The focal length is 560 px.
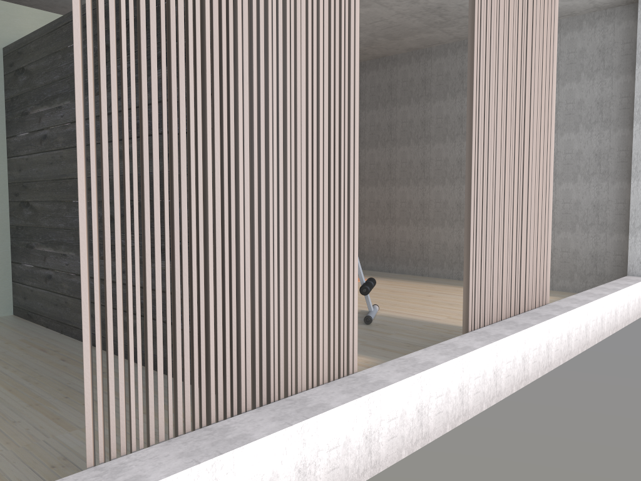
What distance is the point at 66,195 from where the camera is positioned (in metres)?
3.74

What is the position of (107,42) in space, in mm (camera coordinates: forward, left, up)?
(3246, 1246, 1155)

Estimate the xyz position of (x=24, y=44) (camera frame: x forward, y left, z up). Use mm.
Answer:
(4107, 2193, 1447)

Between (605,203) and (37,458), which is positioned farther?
(605,203)

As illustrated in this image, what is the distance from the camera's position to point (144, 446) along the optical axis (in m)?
2.13

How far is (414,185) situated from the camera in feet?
22.6

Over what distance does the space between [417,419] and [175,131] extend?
1.44 meters

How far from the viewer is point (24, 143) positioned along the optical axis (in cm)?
420

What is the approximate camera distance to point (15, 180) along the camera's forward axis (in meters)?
4.38

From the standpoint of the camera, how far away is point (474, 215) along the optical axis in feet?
9.52

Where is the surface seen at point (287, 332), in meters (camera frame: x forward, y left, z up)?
(1.95, 0.12, -0.32)

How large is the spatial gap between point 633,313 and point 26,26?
5484 mm

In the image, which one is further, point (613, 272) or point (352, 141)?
point (613, 272)

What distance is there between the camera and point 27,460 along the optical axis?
2.02m

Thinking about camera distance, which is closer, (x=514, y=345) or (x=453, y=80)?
(x=514, y=345)

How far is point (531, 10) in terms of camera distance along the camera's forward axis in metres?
3.29

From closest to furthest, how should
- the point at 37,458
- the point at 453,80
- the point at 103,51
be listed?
the point at 103,51, the point at 37,458, the point at 453,80

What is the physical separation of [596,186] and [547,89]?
2354mm

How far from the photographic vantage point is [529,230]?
3425mm

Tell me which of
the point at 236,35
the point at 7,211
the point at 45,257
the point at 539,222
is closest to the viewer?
the point at 236,35

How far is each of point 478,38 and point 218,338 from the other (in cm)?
207

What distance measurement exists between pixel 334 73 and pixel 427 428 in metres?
1.45

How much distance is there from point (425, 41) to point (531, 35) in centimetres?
326
